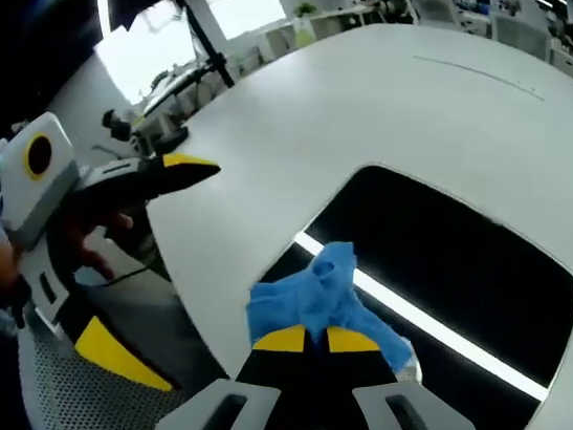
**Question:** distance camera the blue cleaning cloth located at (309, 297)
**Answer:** about 4.3in

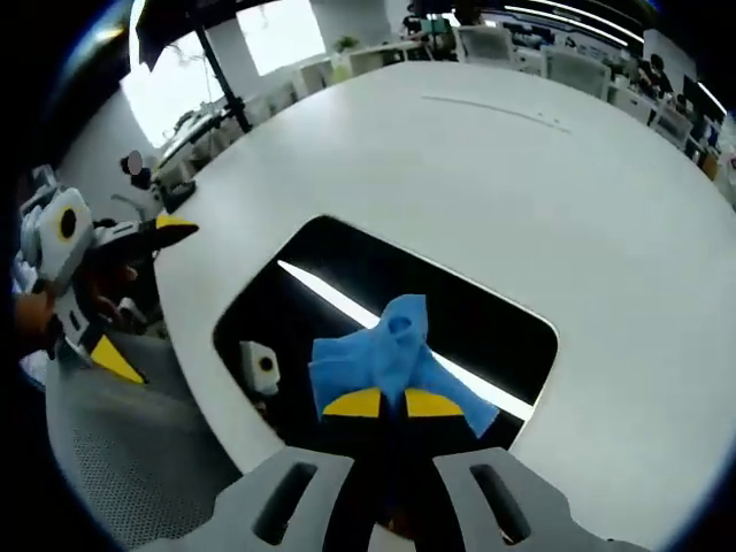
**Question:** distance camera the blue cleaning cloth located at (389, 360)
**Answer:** about 4.4in

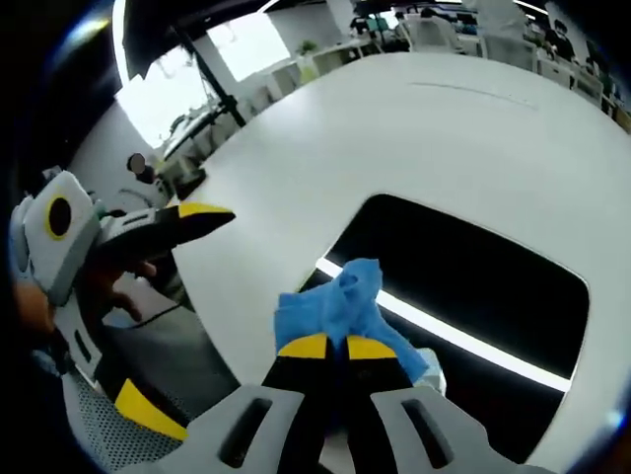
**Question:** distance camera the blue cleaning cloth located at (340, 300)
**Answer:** about 4.5in

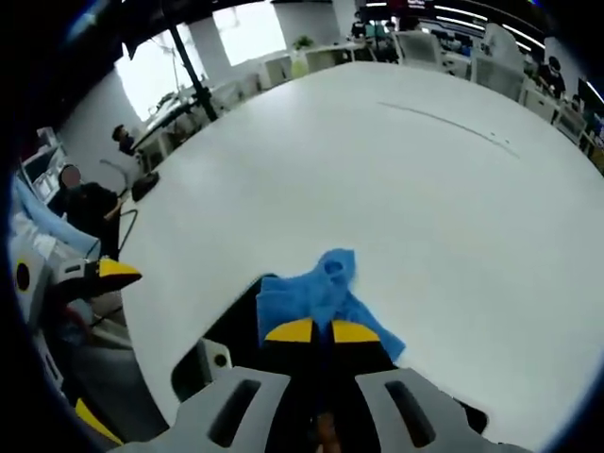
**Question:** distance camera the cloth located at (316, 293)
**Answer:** about 4.6in

